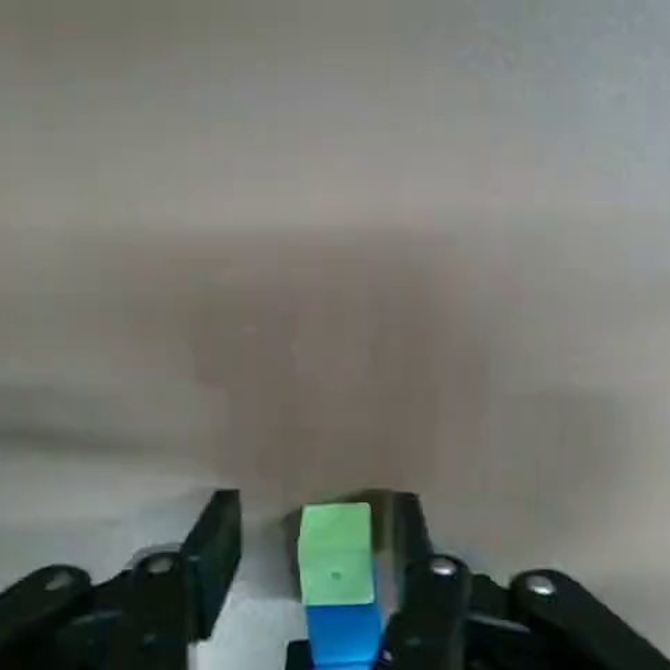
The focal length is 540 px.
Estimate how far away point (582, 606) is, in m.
0.094
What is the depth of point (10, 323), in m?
0.144
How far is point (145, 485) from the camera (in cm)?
15.6
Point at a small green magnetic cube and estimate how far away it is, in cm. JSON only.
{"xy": [337, 531], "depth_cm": 14.4}
